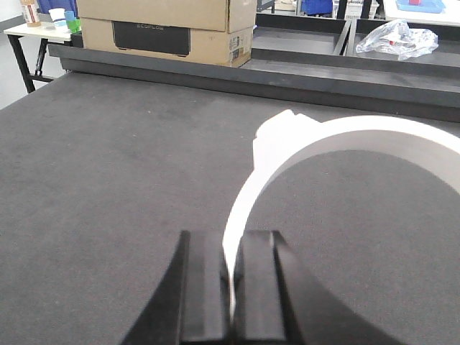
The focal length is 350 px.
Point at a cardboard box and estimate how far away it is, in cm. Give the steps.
Location: (223, 48)
Opposite edges: (83, 38), (251, 47)
Span in pixels = √((251 - 83)² + (47 - 38)²) = 168 px
Actual span ≈ 52.9 cm
Distance from the camera = focal length · actual span / span in pixels = 350 · 52.9 / 168 = 110.2 cm
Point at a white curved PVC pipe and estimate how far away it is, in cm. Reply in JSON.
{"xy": [290, 138], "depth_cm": 14.0}
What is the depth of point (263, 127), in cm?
16.4
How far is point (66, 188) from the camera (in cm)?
64.2
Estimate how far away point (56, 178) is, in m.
0.67
